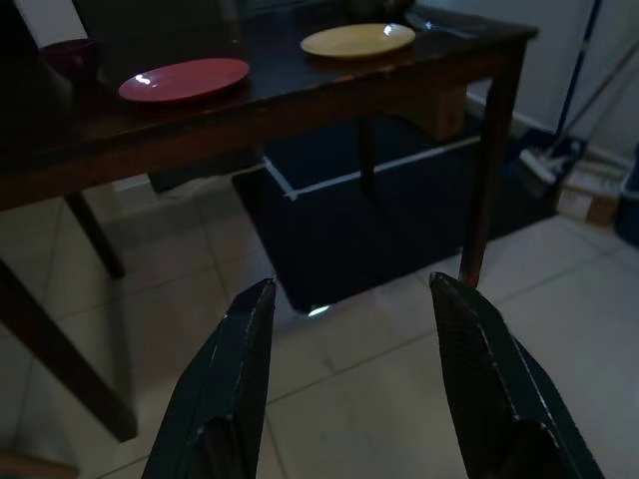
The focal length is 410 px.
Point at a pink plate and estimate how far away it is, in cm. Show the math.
Pixel: (150, 85)
Opposite edges: (120, 94), (249, 67)
Span in pixels = √((249 − 120)² + (94 − 67)²) = 132 px
True span ≈ 20.9 cm
Distance from the camera = focal length × true span / span in pixels = 410 × 20.9 / 132 = 64.9 cm
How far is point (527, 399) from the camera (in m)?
0.067
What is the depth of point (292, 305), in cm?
116.7
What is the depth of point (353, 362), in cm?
100.4
